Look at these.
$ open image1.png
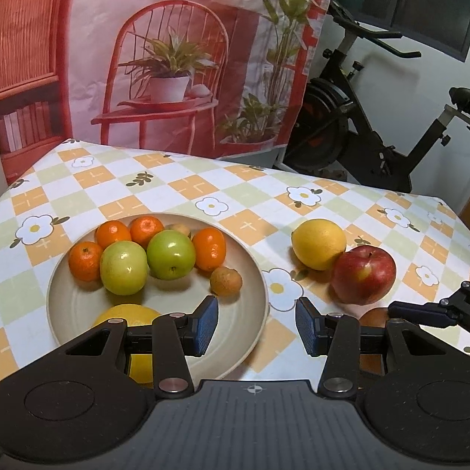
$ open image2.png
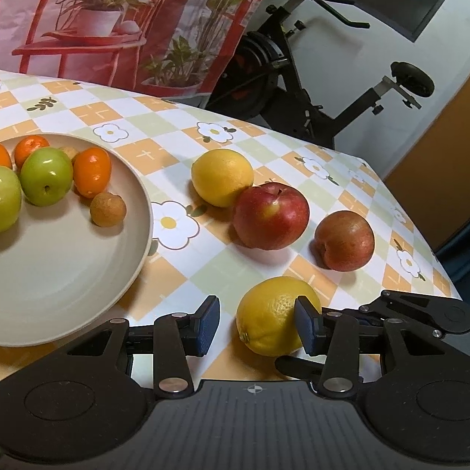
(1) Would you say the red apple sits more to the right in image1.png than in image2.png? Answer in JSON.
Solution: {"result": "yes"}
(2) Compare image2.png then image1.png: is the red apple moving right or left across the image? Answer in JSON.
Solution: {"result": "right"}
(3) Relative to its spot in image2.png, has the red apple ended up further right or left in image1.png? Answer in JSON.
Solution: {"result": "right"}
